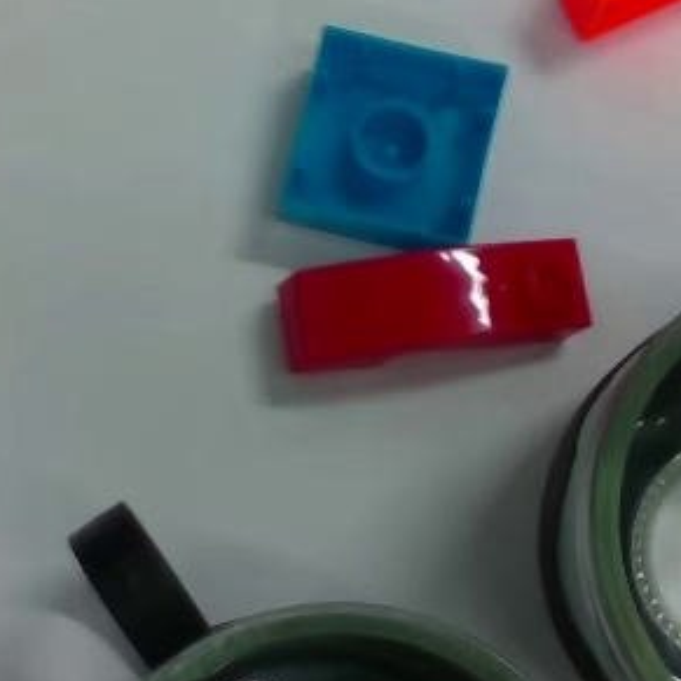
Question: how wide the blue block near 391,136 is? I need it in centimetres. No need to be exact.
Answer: About 3 centimetres, judging by the image.

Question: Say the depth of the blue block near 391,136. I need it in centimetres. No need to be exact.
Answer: Depth: 24 centimetres.

